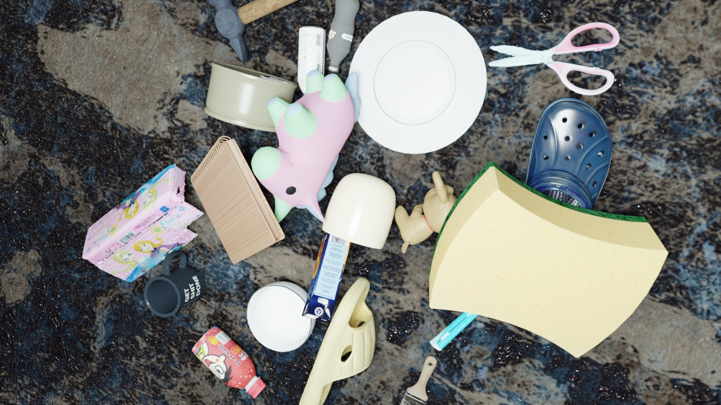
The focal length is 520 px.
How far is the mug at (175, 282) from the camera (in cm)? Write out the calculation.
Opposite edges: (148, 308), (196, 268)
Physical size across the line of sight ≈ 10.9 cm
Size in the image = √((196 - 148)² + (308 - 268)²) = 62 px
Depth = focal length × physical size / size in the image = 520 × 10.9 / 62 = 91.4 cm
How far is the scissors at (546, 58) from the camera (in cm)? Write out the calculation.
Opposite edges: (488, 63), (613, 81)
Physical size across the line of sight ≈ 17.7 cm
Size in the image = √((613 - 488)² + (81 - 63)²) = 126 px
Depth = focal length × physical size / size in the image = 520 × 17.7 / 126 = 73.0 cm
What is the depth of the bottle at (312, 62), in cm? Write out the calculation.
Opposite edges: (308, 26), (305, 93)
Physical size across the line of sight ≈ 10.3 cm
Size in the image = √((308 - 305)² + (93 - 26)²) = 67 px
Depth = focal length × physical size / size in the image = 520 × 10.3 / 67 = 79.9 cm
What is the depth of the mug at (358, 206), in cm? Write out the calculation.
Opposite edges: (374, 176), (350, 242)
Physical size across the line of sight ≈ 10.6 cm
Size in the image = √((374 - 350)² + (242 - 176)²) = 70 px
Depth = focal length × physical size / size in the image = 520 × 10.6 / 70 = 78.7 cm
